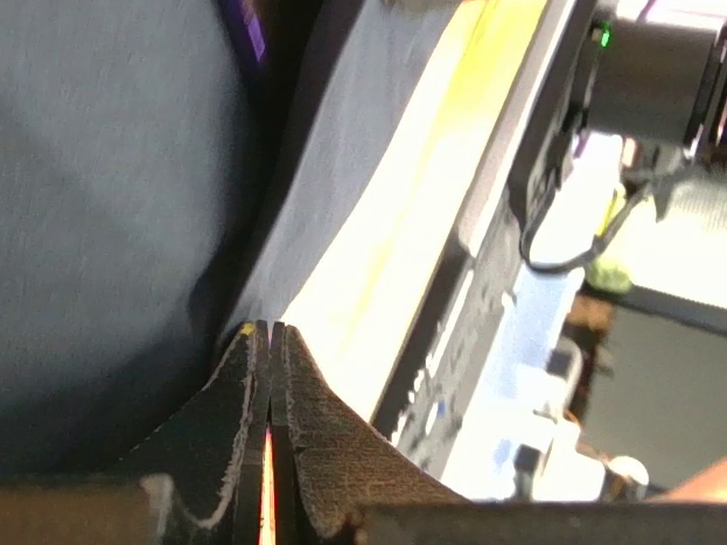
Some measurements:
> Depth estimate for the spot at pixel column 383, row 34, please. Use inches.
Depth: 6 in.
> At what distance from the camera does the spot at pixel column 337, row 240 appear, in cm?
19 cm, roughly.
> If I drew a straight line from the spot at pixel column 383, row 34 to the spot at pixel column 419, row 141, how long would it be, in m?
I'd say 0.07 m.
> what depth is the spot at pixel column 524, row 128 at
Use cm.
About 37 cm from the camera.
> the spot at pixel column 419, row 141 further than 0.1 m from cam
yes
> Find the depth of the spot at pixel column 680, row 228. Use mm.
I'd say 4427 mm.
